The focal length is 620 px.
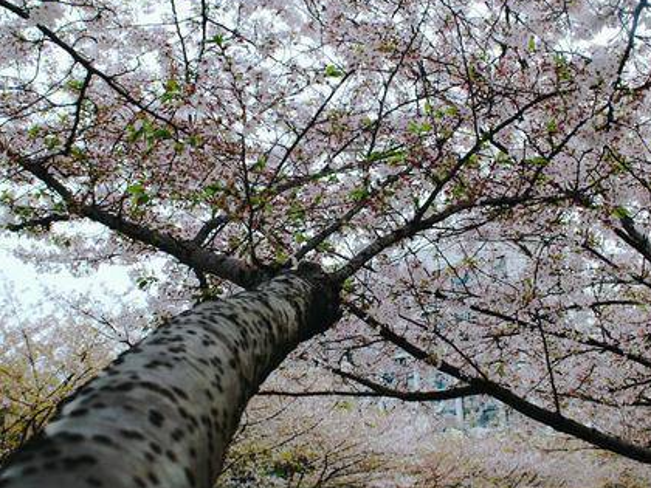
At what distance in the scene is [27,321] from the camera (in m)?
20.8

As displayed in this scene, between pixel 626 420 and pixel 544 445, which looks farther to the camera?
pixel 544 445

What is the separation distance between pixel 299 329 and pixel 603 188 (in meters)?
3.24

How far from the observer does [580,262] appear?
7.34 metres

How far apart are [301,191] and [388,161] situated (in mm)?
1294

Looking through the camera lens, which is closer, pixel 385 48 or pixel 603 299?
pixel 385 48

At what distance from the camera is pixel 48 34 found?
3.63 metres

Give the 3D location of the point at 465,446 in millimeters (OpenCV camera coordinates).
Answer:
(6804, 9806, 29720)

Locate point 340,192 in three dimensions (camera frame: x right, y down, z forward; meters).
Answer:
(0.17, -0.56, 6.79)

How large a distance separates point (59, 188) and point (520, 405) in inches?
187

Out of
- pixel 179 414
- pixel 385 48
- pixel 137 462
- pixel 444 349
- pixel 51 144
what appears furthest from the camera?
pixel 444 349

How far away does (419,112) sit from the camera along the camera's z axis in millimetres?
5977

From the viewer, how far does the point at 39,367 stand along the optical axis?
21002mm

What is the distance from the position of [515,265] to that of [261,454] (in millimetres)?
11982

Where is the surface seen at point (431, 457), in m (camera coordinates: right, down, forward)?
(4.75, 9.50, 27.47)

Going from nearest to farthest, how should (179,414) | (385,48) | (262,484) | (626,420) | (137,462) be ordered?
1. (137,462)
2. (179,414)
3. (385,48)
4. (626,420)
5. (262,484)

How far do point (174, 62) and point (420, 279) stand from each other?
12.0ft

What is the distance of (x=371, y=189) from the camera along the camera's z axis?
5.19 meters

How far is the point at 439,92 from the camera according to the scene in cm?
512

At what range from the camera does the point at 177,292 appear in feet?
25.2

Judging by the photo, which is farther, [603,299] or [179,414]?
[603,299]

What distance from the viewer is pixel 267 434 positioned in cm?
1941

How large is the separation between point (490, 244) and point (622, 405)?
2877mm
